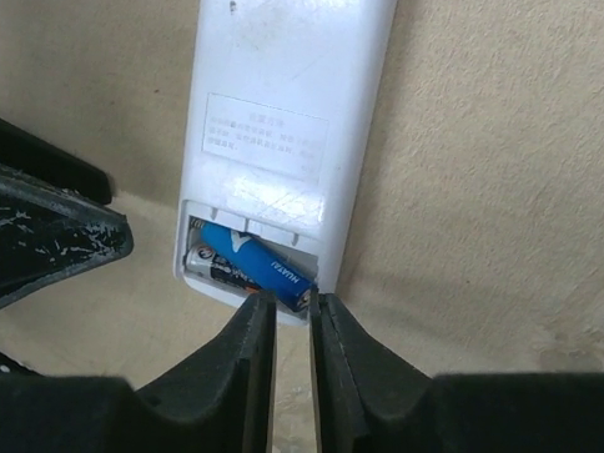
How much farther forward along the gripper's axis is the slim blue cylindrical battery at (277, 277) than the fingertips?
1.2 cm
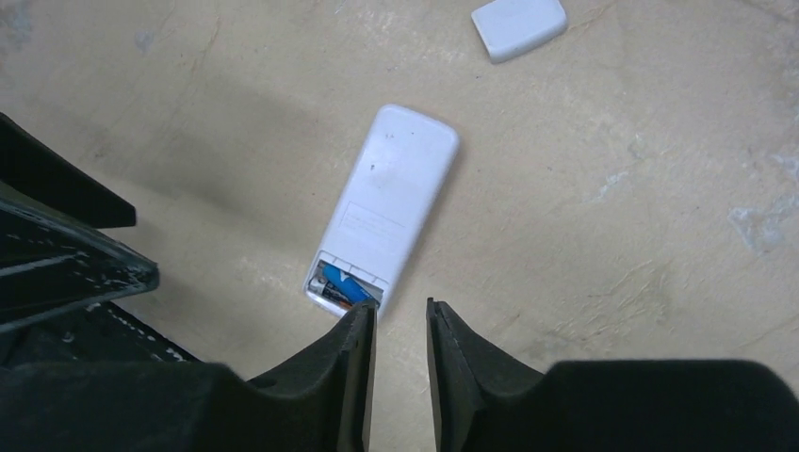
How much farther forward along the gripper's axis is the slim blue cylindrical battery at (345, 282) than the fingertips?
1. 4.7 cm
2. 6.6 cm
2.
